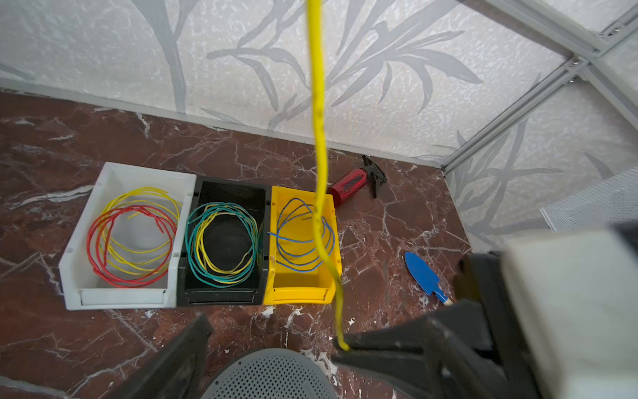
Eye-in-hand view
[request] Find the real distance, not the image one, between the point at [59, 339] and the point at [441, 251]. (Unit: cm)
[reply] 72.2
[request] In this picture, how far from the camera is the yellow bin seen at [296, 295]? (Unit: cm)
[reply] 38.7
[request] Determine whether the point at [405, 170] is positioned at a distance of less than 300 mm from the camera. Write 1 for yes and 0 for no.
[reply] 0
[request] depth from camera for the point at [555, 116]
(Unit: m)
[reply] 0.568
